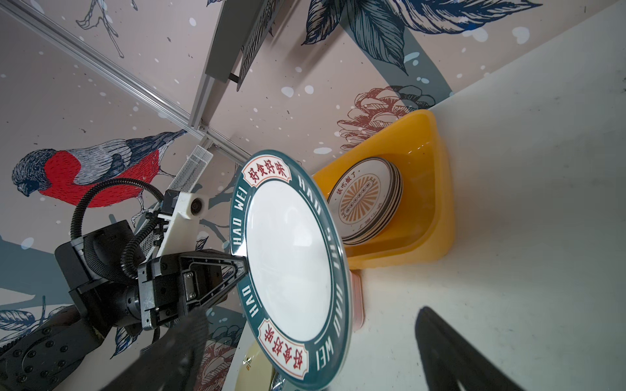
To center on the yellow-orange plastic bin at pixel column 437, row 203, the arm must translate right.
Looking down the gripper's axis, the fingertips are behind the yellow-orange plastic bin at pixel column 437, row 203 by 0.163 m.
